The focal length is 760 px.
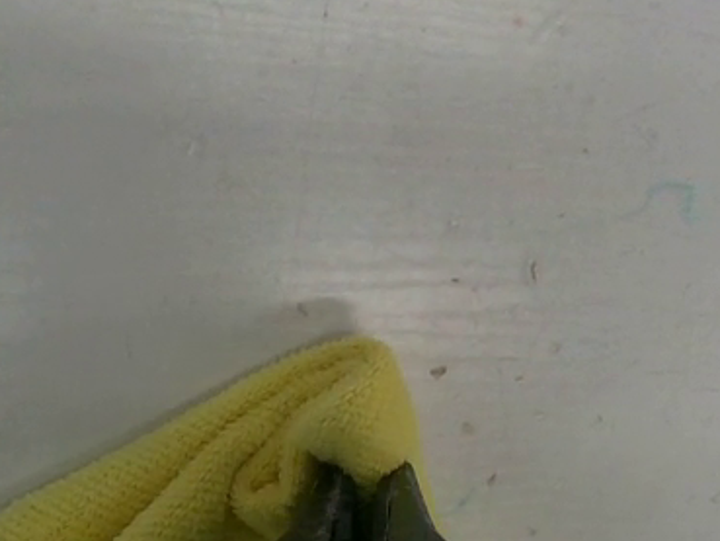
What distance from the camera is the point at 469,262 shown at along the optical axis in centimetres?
15.6

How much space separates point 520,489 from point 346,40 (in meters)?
0.106

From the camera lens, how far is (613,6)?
15.2cm

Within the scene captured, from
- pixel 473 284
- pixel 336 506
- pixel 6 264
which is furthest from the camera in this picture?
pixel 473 284

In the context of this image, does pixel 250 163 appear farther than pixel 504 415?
No

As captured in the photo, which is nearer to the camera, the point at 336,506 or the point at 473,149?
the point at 336,506

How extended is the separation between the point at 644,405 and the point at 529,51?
0.087 m

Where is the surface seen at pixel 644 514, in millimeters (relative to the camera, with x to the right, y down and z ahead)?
(74, 63, 186)

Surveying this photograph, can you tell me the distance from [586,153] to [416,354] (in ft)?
0.179

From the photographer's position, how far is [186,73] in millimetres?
135

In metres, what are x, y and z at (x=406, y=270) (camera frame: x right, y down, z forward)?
(0.010, 0.000, 0.153)

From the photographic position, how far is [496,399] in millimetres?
166

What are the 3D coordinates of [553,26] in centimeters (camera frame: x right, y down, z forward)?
(3.8, -4.7, 15.0)

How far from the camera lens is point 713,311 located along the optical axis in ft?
0.579

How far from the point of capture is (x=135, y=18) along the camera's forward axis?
131mm

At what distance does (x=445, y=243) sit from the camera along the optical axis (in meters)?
0.154

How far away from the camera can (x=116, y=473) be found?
0.451 ft

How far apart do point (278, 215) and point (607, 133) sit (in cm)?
7.0

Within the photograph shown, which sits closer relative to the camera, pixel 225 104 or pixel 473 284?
pixel 225 104

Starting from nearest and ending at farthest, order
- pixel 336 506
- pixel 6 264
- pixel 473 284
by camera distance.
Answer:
pixel 336 506, pixel 6 264, pixel 473 284

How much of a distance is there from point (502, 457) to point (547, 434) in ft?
0.040

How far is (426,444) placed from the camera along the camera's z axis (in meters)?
0.164

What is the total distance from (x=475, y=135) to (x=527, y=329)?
1.71 inches
